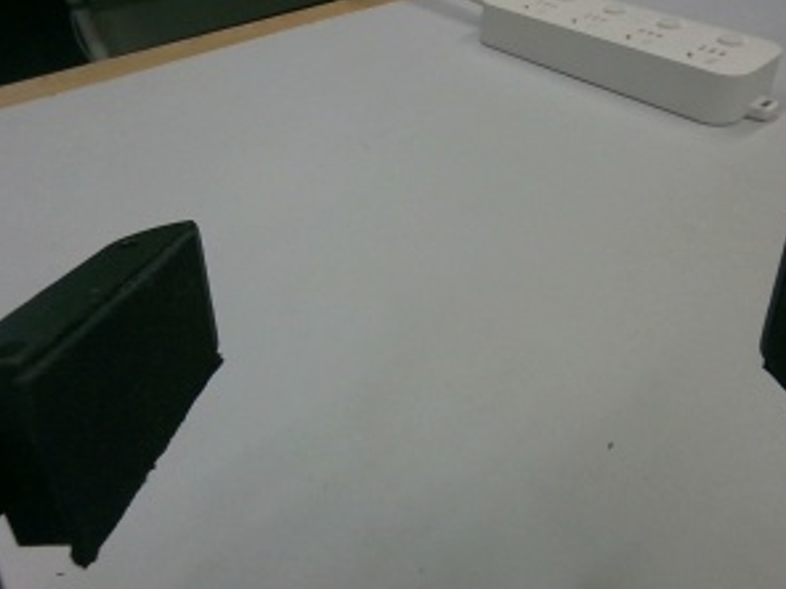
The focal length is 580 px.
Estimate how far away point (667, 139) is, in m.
0.331
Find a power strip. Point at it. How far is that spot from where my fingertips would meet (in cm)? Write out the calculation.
Where the fingertips would meet: at (497, 281), depth ≈ 11.2 cm
Power strip: at (686, 65), depth ≈ 33.4 cm
Ahead = object depth - fingertip depth = 33.4 - 11.2 = 22.2 cm
Right of the fingertips ≈ 13.0 cm
Down from the fingertips ≈ -12.2 cm
Distance = sqrt(ahead^2 + right^2 + down^2) = sqrt(22.2^2 + 13.0^2 + (-12.2)^2) = 28.5 cm
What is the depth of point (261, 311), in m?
0.234
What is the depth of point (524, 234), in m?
0.267
